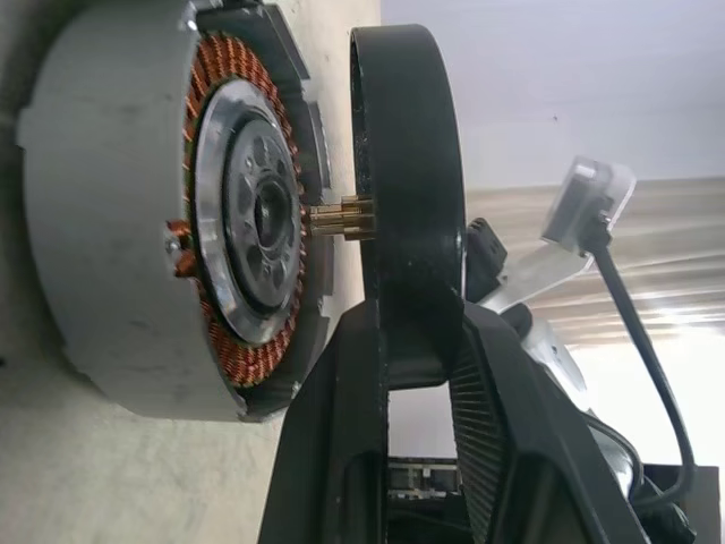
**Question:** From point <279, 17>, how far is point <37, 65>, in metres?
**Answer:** Just about 0.065 metres.

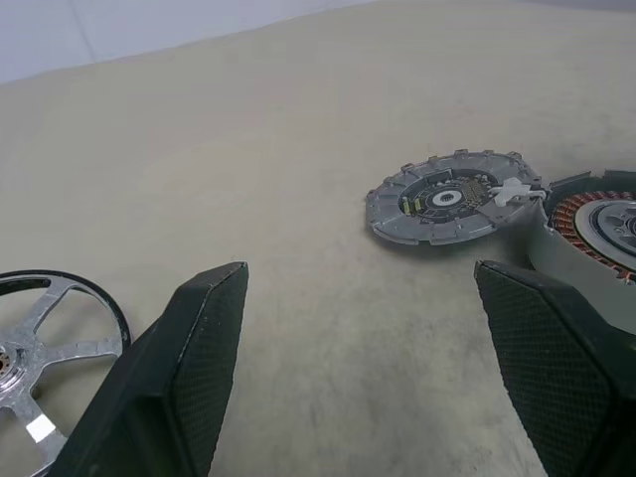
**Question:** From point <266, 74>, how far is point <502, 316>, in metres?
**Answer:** Just about 0.435 metres.

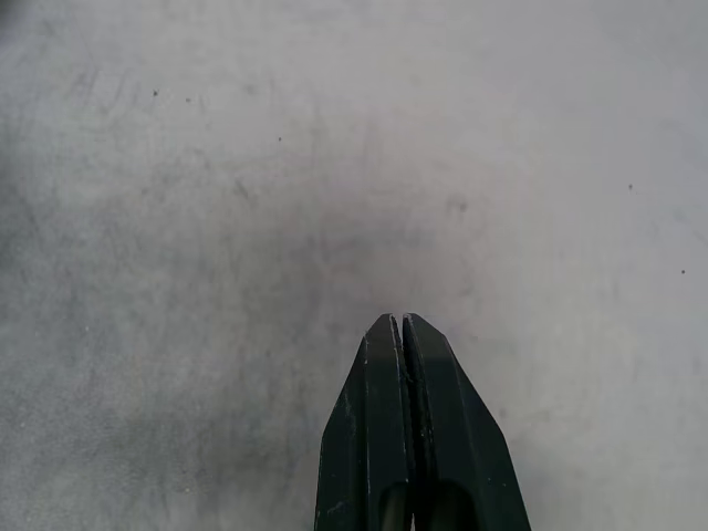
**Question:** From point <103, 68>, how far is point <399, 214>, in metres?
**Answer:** Just about 0.105 metres.

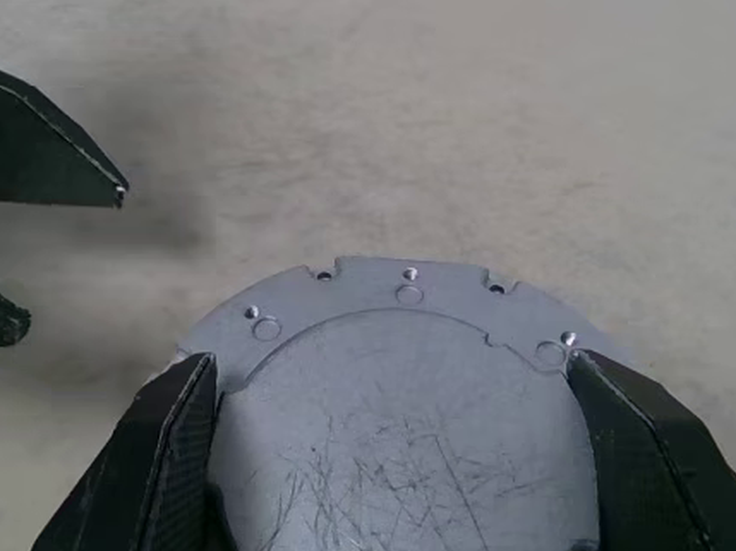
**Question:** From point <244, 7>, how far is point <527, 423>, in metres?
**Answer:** Just about 0.207 metres.

